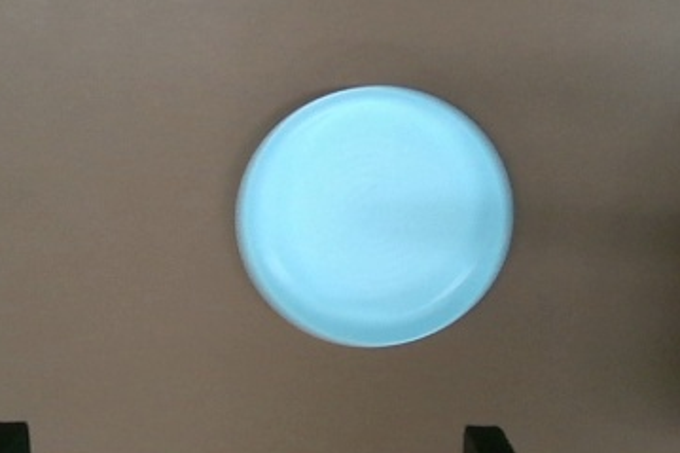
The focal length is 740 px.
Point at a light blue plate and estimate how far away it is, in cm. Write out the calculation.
Position in the image: (375, 205)
Edges: (237, 217), (512, 217)
Size in the image = 512 - 237 = 275 px
True size ~ 18.9 cm
Distance from the camera = focal length * true size / size in the image = 740 * 18.9 / 275 = 50.9 cm
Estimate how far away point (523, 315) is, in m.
0.535
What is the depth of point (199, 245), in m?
0.540
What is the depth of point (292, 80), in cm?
51.0
